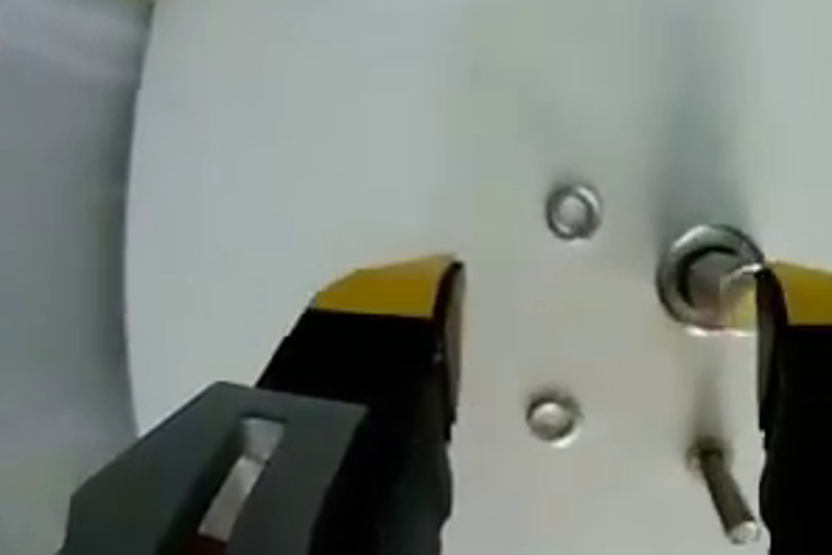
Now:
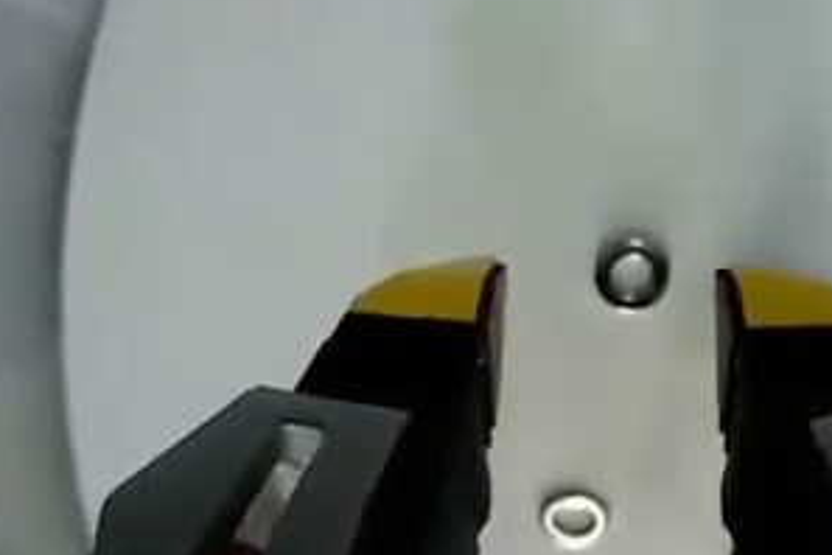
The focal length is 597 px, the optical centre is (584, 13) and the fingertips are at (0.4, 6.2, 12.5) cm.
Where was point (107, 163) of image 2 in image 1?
[161, 190]
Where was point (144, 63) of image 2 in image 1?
[186, 104]
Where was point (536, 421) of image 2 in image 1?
[518, 342]
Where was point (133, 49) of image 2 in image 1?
[168, 97]
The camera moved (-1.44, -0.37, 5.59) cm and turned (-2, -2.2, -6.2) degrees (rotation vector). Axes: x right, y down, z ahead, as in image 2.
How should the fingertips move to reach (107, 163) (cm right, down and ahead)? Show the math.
In image 1: (161, 190)
Lens distortion: too large to triangulate
Depth by eye ≈ 15.8 cm
Right of the camera ≈ -17.1 cm
Down from the camera ≈ 5.4 cm
Offset = (right, down, depth) - fingertips = (-17.1, 5.4, 15.8) - (0.4, 6.2, 12.5) = (-17.5, -0.8, 3.3) cm
Between the fingers? no
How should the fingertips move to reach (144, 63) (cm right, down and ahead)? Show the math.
In image 1: (186, 104)
Lens distortion: too large to triangulate
Depth by eye ≈ 16.9 cm
Right of the camera ≈ -15.6 cm
Down from the camera ≈ 1.8 cm
Offset = (right, down, depth) - fingertips = (-15.6, 1.8, 16.9) - (0.4, 6.2, 12.5) = (-16.0, -4.4, 4.4) cm
Between the fingers? no
